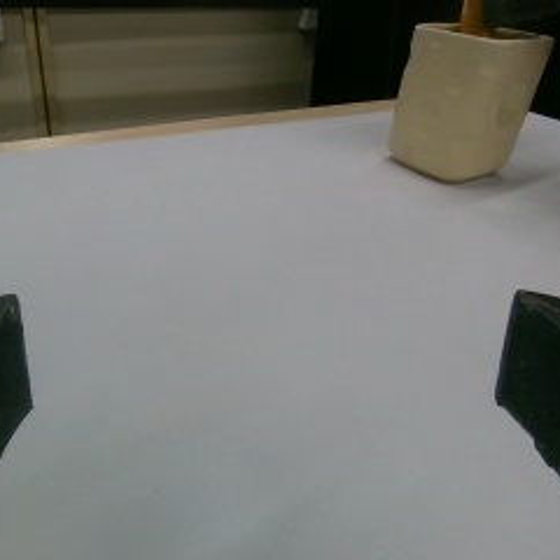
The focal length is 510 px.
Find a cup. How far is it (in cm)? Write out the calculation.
Location: (472, 75)
Edge pixels: (446, 181), (483, 37)
Size in pixels = √((483 − 446)² + (181 − 37)²) = 149 px
True size ≈ 10.5 cm
Distance from the camera = focal length × true size / size in pixels = 510 × 10.5 / 149 = 35.9 cm
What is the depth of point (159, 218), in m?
0.333
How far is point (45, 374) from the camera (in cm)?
21.0
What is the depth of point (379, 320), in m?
0.252
